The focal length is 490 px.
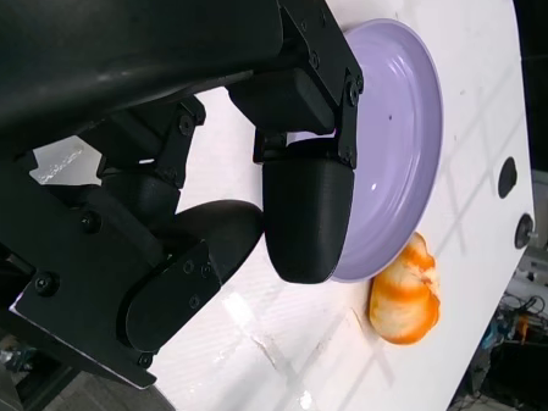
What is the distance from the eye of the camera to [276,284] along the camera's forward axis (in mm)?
352

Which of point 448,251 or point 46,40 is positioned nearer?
point 46,40

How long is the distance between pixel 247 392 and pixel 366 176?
7.54 inches

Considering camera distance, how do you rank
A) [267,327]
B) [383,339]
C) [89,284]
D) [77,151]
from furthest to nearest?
1. [383,339]
2. [267,327]
3. [77,151]
4. [89,284]

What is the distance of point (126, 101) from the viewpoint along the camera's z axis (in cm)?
7.0

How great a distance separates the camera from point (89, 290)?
3.44 inches

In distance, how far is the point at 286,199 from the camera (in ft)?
0.452

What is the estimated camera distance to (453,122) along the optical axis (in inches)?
19.56

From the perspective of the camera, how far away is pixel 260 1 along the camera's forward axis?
3.43 inches

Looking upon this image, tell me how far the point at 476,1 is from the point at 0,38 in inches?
20.39

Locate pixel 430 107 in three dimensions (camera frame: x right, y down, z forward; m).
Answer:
(0.138, -0.086, 0.418)

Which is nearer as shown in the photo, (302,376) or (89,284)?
(89,284)

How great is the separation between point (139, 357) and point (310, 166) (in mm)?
66

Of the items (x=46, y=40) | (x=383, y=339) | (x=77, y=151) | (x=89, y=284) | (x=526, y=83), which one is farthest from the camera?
(x=526, y=83)

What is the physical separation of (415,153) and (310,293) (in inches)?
6.37

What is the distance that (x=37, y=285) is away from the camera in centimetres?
8.1

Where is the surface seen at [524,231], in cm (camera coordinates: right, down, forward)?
(39.8, 4.1, 75.6)

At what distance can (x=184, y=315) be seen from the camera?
0.109m

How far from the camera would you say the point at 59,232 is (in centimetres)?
8.2

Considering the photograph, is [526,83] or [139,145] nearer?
[139,145]

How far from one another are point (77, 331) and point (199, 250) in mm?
34

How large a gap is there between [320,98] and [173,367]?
22.5 centimetres

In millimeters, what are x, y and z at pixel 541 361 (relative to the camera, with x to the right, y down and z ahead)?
(1446, 847, 2587)
